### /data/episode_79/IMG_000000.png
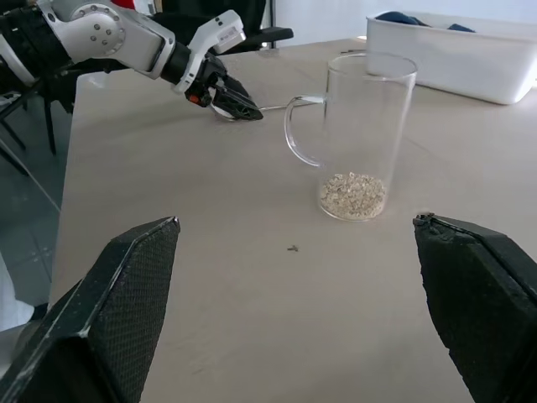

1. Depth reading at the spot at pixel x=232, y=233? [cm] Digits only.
25.7
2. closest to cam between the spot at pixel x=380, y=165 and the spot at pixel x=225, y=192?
spot at pixel x=380, y=165
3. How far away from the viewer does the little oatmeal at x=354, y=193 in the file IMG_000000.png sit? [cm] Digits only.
26.3
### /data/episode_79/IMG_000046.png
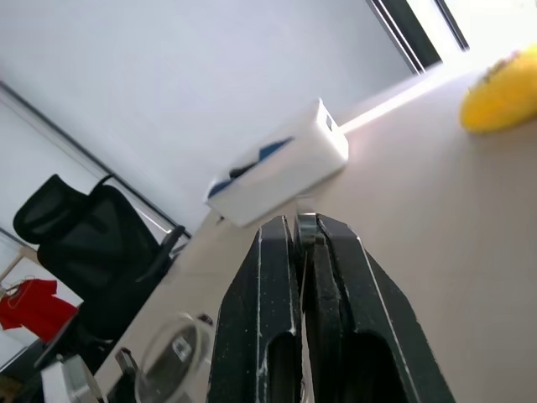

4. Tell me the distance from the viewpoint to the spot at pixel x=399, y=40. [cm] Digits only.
68.3
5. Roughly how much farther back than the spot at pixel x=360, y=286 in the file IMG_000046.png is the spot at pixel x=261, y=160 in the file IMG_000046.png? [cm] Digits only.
42.5
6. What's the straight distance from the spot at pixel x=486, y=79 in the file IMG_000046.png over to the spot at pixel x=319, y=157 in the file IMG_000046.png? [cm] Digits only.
20.9
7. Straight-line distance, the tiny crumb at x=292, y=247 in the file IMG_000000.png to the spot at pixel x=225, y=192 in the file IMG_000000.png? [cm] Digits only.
9.3
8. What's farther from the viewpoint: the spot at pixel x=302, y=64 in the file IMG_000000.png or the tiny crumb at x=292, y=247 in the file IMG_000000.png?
spot at pixel x=302, y=64 in the file IMG_000000.png
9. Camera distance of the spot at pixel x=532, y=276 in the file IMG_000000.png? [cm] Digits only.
6.2
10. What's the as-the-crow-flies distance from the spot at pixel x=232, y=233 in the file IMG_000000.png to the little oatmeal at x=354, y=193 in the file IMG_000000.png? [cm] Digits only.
10.1
